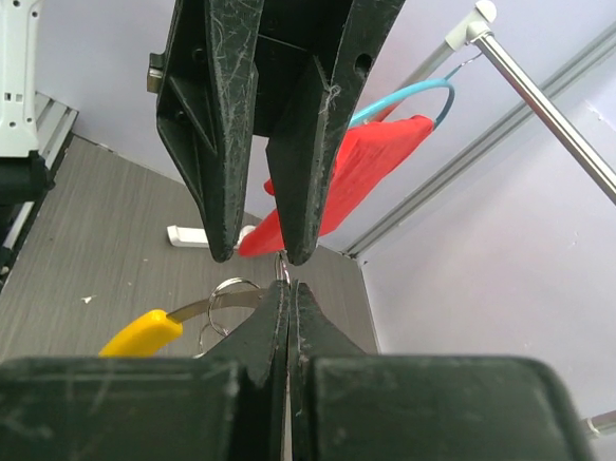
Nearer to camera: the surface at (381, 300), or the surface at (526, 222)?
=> the surface at (526, 222)
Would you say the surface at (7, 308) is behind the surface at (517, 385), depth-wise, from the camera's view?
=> yes
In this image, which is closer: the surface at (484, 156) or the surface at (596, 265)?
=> the surface at (596, 265)
